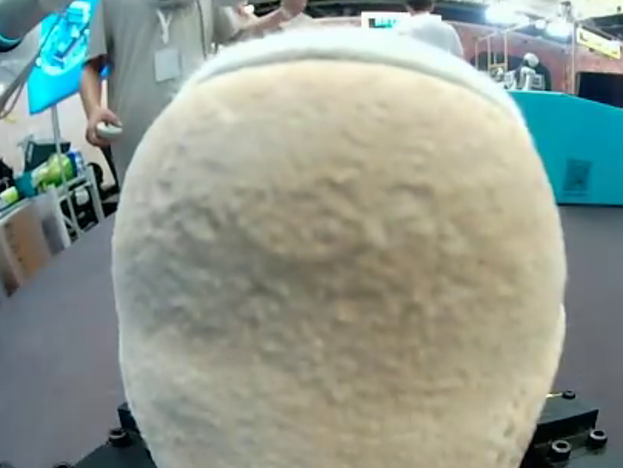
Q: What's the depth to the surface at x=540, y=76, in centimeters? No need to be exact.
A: About 352 centimeters.
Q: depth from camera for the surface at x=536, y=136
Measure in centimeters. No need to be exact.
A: About 33 centimeters.
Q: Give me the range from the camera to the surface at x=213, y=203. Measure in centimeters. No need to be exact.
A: About 4 centimeters.
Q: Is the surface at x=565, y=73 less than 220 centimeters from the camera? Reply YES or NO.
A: NO.
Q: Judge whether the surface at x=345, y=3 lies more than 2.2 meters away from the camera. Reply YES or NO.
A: YES.
